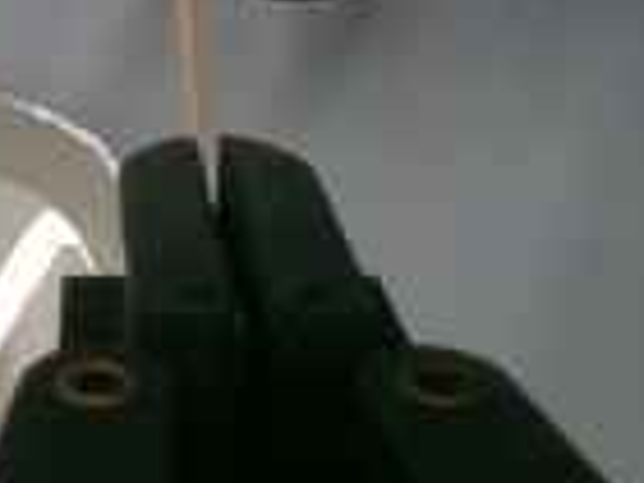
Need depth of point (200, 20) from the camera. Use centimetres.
18.6 cm
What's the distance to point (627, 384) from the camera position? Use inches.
7.0 in
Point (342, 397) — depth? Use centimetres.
8.0 cm
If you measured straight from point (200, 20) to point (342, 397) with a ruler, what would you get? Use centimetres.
12.2 cm
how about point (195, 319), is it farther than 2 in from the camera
Yes
